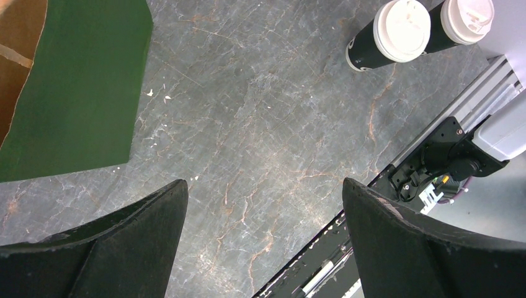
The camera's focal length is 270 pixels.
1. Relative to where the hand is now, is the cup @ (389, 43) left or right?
Right.
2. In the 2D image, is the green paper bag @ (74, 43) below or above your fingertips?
Above.
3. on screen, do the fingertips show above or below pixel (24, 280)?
Above.
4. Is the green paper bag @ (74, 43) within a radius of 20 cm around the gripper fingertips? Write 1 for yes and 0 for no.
1
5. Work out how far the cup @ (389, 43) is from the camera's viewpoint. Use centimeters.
37.7 cm.
